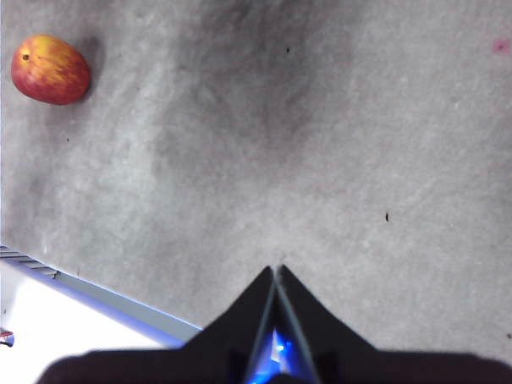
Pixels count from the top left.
The separation between the fingertips and the apple @ [49, 71] measures 16 inches.
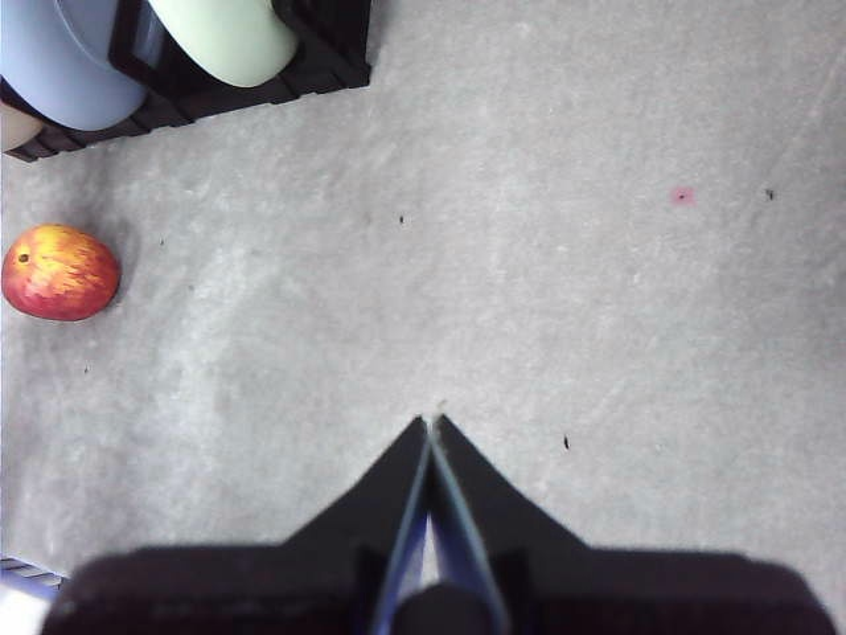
The separation between the fingertips and the black plate rack @ [331, 27] measures 12 inches.
